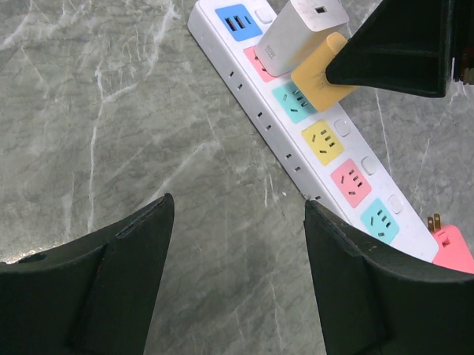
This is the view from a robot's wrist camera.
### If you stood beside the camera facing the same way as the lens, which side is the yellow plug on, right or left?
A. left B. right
B. right

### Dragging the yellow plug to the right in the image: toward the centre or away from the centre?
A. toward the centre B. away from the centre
B. away from the centre

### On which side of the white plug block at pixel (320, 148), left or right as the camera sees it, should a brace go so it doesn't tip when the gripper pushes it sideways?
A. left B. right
B. right

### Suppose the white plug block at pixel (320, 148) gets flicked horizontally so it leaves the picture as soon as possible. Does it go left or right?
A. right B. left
A. right

